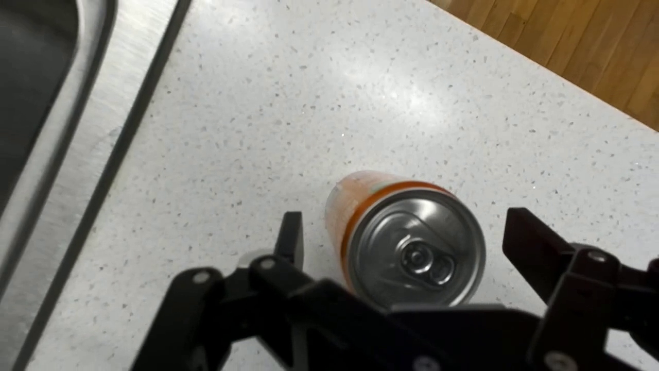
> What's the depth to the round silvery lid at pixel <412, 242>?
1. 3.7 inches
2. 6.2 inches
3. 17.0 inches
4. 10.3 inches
2
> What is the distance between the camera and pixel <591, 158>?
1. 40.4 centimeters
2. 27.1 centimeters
2
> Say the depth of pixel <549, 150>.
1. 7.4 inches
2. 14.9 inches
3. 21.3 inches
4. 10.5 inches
4
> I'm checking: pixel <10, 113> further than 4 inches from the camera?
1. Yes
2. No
1
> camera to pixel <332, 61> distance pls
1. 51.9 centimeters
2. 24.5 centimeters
2
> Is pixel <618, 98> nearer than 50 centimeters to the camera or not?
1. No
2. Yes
1
